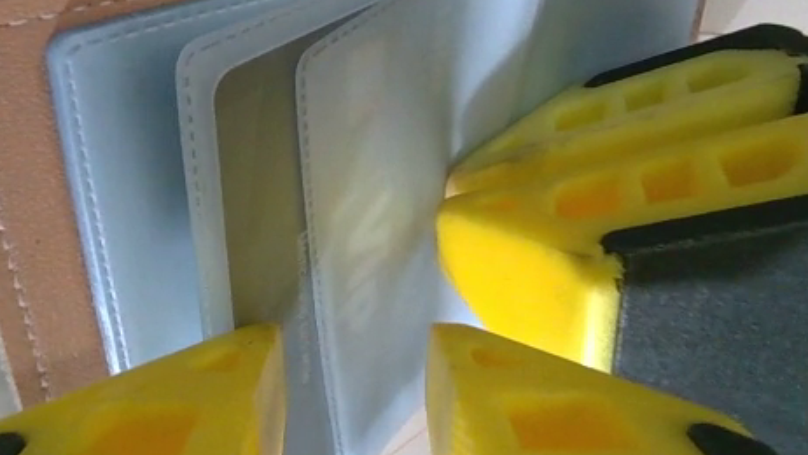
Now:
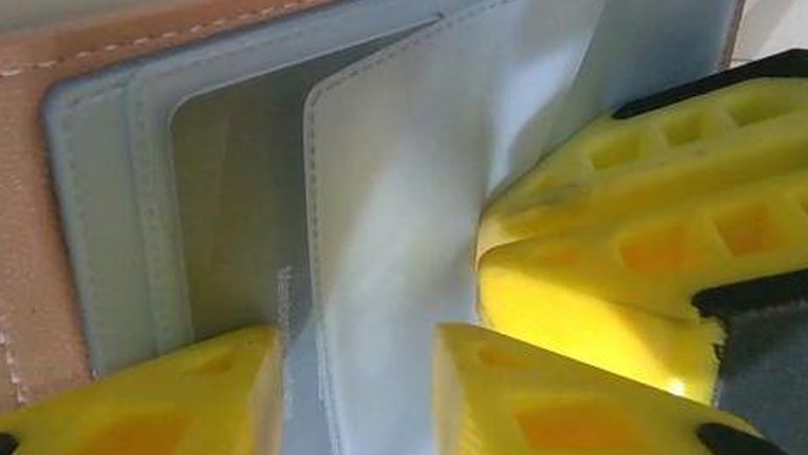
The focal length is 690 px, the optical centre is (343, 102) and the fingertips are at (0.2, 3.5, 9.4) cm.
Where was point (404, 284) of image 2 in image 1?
[386, 241]
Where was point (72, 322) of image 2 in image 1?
[74, 255]
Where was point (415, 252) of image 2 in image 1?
[393, 210]
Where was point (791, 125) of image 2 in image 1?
[737, 91]
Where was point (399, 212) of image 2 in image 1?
[379, 170]
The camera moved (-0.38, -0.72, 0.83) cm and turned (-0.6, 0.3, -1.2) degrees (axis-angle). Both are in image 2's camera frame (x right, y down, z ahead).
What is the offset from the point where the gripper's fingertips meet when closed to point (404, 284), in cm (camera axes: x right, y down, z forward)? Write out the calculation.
In image 1: (386, 241)
Lens distortion: small
With the camera's turn undone = (386, 241) rotated by (0.6, -0.3, 1.2) degrees = (379, 234)
Disparity in y = 234 - 284 = -50 px
Pixels from centre = 234 - 102 = 132 px
Depth = (focal length * move down - pixels from centre * move ahead) / disparity = (690 * (-0.72) - 132 * 0.83) / (-50) = (-496.8 - 109.56) / (-50) = -606.36 / (-50) = 12.1 cm
Right of the camera = (x - centre x) * depth / focal length = (404 - 343) * 12.1 / 690 = 1.1 cm
Down from the camera = (y - centre y) * depth / focal length = (284 - 102) * 12.1 / 690 = 3.2 cm
From the fingertips = (right, down, depth) - fingertips = (1.1, 3.2, 12.1) - (0.2, 3.5, 9.4) = (0.9, -0.3, 2.7) cm
Would the fingertips close on that exact spot? no
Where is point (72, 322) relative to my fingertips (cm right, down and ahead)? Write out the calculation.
In image 1: (74, 255)
Lens distortion: small
With the camera's turn undone = (74, 255) rotated by (0.6, -0.3, 1.2) degrees = (67, 242)
Disparity in y = 242 - 322 = -80 px
Pixels from centre = 242 - 102 = 140 px
Depth = (focal length * move down - pixels from centre * move ahead) / disparity = (690 * (-0.72) - 140 * 0.83) / (-80) = (-496.8 - 116.2) / (-80) = -613 / (-80) = 7.7 cm
Right of the camera = (x - centre x) * depth / focal length = (72 - 343) * 7.7 / 690 = -3.0 cm
Down from the camera = (y - centre y) * depth / focal length = (322 - 102) * 7.7 / 690 = 2.5 cm
From the fingertips = (right, down, depth) - fingertips = (-3.0, 2.5, 7.7) - (0.2, 3.5, 9.4) = (-3.2, -1.0, -1.7) cm
Would the fingertips close on that exact spot? maybe
